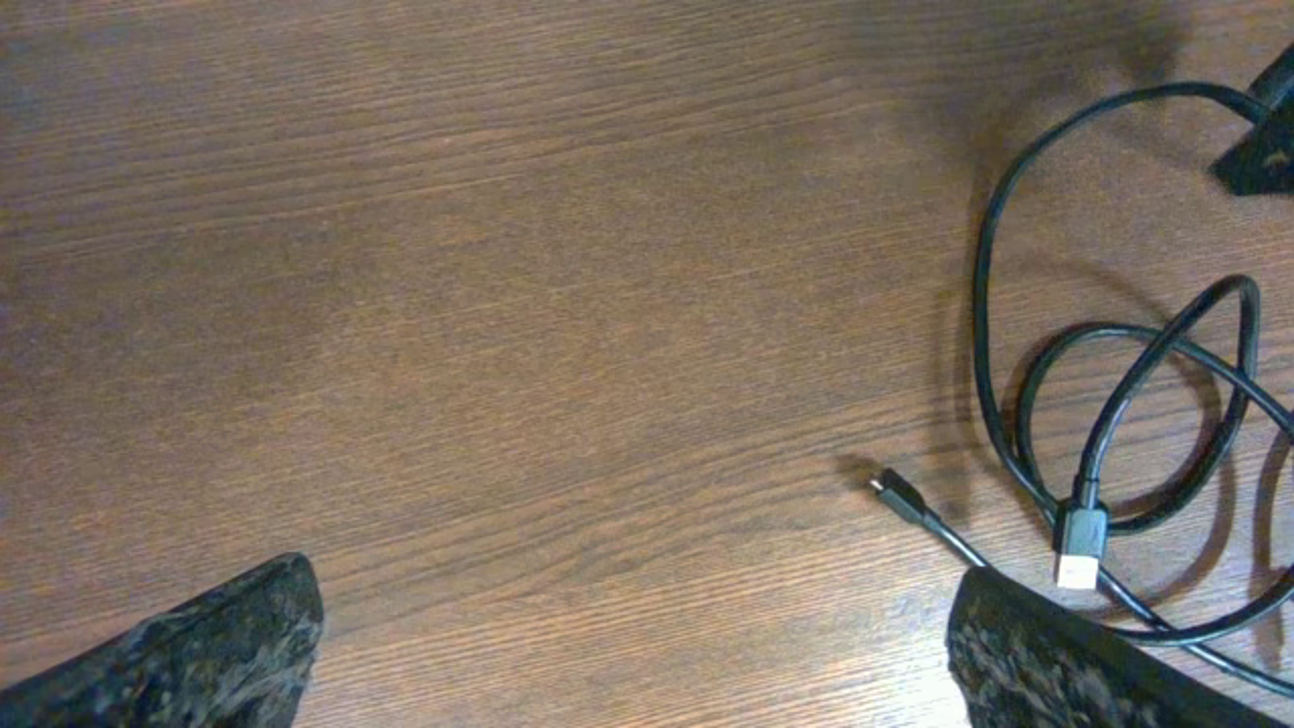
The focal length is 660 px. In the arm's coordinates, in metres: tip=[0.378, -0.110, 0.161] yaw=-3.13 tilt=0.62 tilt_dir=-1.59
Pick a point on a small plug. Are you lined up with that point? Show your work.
Small plug: at (1084, 522)
Spot straight below the gripper: (635, 519)
Gap right in the picture ≈ 0.170 m
Gap up in the picture ≈ 0.000 m
Picture right, in the arm's axes = (cos(yaw), sin(yaw)) = (cos(-3.13), sin(-3.13)) = (-1.000, -0.012)
Picture up, in the arm's axes = (-sin(yaw), cos(yaw)) = (0.012, -1.000)
Move = gap right × picture right + gap up × picture up = 0.170 × (-1.000, -0.012) + 0.000 × (0.012, -1.000) = (-0.170, -0.002) m
Target = tip + move = (0.378, -0.110) + (-0.170, -0.002) = (0.208, -0.112) m
Distance to move = √((-0.170)² + (-0.002)²) = 0.170 m
Lined up (within 0.02 m)? 0.170 ≥ 0.02, so no
